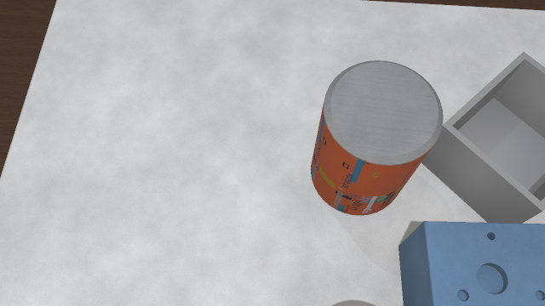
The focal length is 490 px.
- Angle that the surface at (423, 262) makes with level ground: 90 degrees
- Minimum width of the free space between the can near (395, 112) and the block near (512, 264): 3.0 cm
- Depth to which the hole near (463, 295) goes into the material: 0.4 cm
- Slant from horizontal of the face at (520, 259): 0 degrees
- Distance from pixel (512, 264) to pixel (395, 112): 11.9 cm
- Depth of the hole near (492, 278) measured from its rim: 0.7 cm
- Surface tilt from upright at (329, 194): 0 degrees
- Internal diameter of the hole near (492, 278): 1.9 cm
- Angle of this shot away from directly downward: 24 degrees
